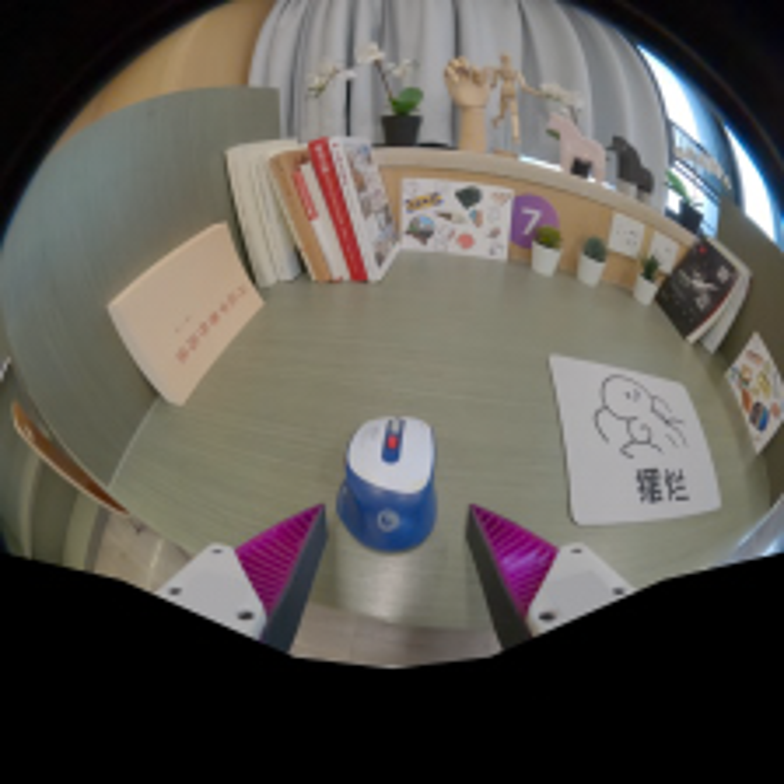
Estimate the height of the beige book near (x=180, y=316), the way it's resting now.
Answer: 5.3 in
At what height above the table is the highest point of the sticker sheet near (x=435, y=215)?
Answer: 5.2 in
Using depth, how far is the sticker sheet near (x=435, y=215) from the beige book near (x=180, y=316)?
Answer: 18.4 in
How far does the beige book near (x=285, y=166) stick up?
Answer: 8.5 in
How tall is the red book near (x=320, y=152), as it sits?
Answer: 8.9 in
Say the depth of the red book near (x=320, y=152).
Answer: 12.3 in
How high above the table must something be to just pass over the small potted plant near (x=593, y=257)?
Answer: 3.4 in
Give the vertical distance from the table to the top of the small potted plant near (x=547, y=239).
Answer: 3.3 in
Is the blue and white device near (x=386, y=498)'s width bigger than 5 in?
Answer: No
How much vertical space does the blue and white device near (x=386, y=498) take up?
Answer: 1.6 in
